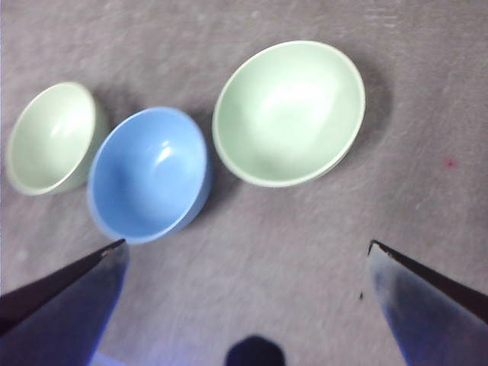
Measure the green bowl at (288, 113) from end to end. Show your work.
Real size ≈ 14.0 cm
Edges: (214, 113), (363, 113)
Size in the image = 363 - 214 = 149 px
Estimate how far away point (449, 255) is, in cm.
27.8
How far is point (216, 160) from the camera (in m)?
0.387
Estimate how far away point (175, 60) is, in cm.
44.2
